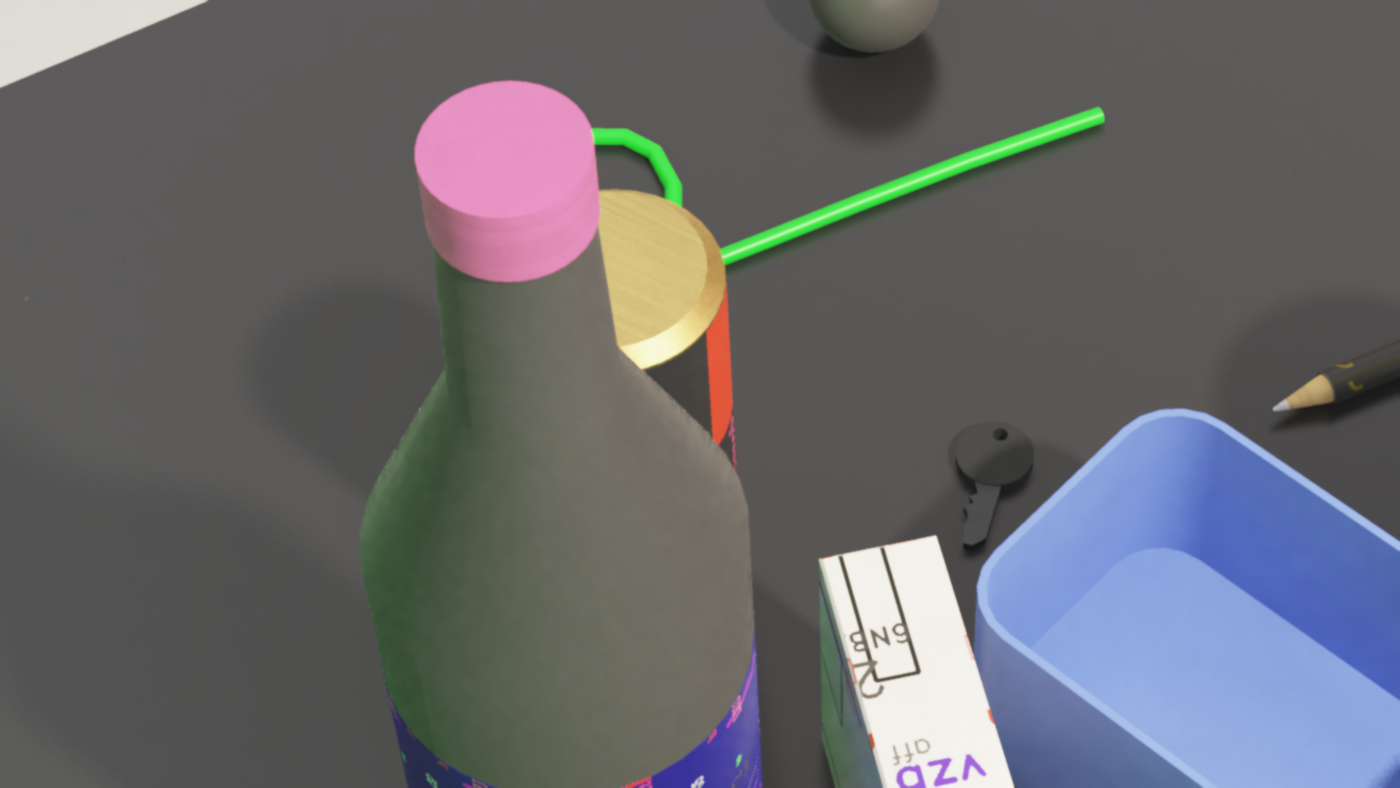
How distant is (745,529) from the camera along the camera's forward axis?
0.655m

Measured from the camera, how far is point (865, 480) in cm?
88.9

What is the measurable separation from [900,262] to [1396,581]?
0.610 ft

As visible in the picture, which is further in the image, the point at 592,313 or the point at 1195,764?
the point at 1195,764

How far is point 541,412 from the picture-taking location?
0.600 meters

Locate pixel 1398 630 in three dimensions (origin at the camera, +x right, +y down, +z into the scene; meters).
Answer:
(0.169, 0.057, 0.820)

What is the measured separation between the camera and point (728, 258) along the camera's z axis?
931 mm

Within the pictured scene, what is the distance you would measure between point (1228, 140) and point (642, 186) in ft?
0.543

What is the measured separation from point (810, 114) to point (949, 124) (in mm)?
40

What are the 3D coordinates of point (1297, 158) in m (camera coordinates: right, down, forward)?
(0.167, -0.066, 0.949)

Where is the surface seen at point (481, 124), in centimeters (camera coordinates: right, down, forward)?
(-3.7, -4.5, 56.9)

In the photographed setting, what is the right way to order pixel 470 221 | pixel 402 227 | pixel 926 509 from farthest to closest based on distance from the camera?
pixel 402 227 → pixel 926 509 → pixel 470 221

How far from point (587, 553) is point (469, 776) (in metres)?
0.071

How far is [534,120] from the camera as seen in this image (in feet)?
1.868

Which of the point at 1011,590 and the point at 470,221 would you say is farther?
the point at 1011,590

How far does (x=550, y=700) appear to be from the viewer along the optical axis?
2.086ft

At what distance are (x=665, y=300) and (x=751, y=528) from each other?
138 mm

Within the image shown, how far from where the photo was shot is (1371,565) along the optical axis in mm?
810

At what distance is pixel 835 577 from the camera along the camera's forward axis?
0.773 meters

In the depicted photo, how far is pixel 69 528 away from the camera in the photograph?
890 millimetres

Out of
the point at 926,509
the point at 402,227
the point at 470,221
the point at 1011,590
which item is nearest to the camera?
the point at 470,221

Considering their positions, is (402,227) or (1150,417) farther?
(402,227)
